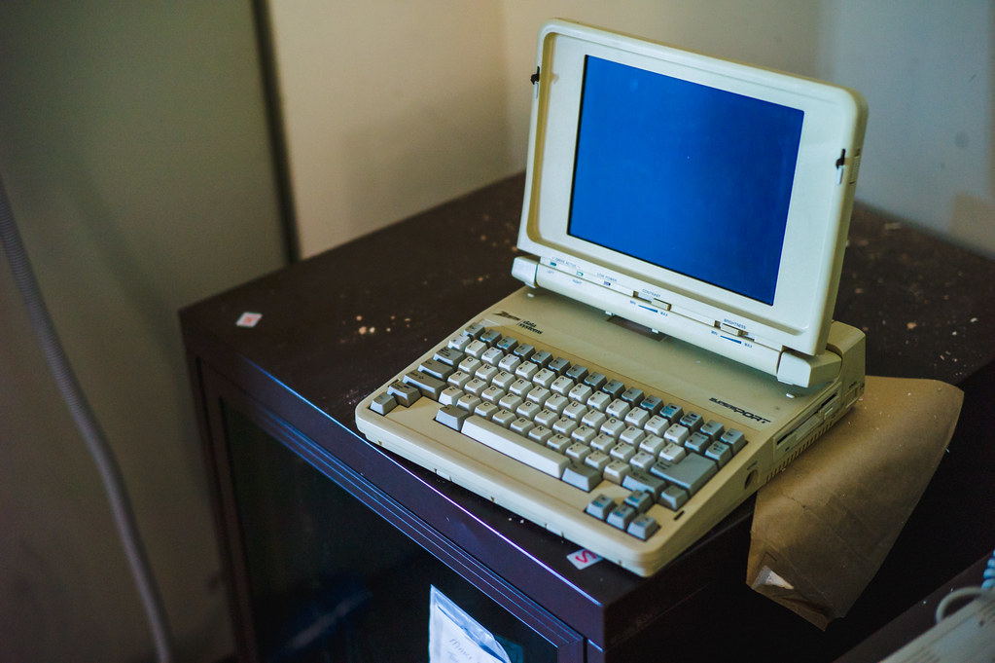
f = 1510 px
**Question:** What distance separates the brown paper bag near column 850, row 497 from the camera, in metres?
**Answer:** 1.290 metres

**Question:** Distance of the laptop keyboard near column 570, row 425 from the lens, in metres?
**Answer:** 1.265 metres

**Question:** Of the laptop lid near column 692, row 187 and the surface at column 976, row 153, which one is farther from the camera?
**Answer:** the surface at column 976, row 153

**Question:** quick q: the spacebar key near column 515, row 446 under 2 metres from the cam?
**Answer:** yep

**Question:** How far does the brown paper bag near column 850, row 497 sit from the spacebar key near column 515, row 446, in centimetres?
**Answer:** 29.1 centimetres

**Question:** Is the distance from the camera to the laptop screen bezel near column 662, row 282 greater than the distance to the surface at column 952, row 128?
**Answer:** nope

